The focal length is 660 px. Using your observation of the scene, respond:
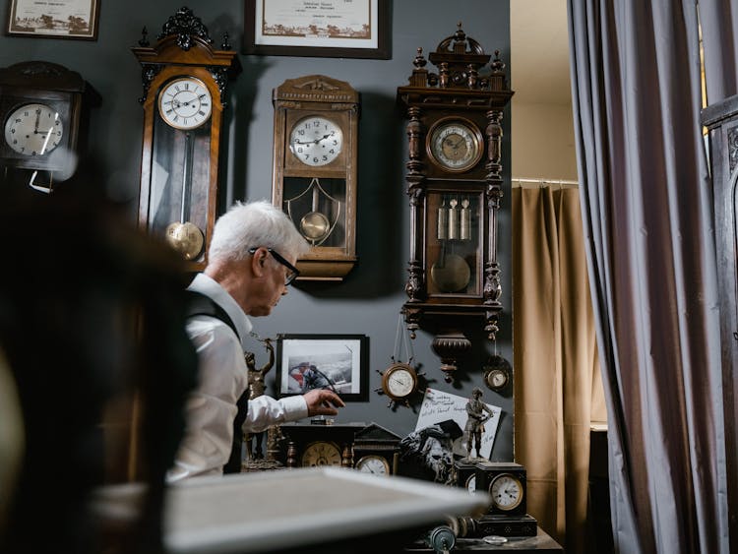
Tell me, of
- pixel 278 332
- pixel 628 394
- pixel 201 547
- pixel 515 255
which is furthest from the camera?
pixel 515 255

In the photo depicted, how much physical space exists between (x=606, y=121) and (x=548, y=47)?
5.55ft

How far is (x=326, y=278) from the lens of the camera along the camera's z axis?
118 inches

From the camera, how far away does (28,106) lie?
2971 mm

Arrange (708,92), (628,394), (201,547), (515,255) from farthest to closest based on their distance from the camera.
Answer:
(515,255) → (628,394) → (708,92) → (201,547)

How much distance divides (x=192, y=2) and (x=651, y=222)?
7.84 ft

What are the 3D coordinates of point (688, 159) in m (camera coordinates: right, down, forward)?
(1.17, -0.43, 2.41)

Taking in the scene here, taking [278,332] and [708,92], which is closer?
[708,92]

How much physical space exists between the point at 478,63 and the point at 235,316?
5.94 feet

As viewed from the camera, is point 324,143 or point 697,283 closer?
point 697,283

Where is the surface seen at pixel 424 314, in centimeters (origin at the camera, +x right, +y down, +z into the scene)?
(25, 17, 295)

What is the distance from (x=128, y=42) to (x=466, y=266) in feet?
6.45

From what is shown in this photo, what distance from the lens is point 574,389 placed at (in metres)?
4.03

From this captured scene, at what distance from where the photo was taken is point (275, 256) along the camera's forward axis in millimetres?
2156

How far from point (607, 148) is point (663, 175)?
1.13 ft

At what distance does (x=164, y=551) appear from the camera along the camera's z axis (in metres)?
0.35

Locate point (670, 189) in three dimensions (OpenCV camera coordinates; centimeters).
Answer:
(110, -32, 240)

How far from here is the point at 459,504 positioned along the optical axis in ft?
1.49

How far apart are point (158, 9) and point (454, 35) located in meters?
1.45

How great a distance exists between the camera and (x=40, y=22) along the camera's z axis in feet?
10.5

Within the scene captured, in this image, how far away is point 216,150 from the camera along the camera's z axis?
3008mm

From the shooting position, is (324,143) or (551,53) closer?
(324,143)

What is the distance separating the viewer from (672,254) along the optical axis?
8.03 feet
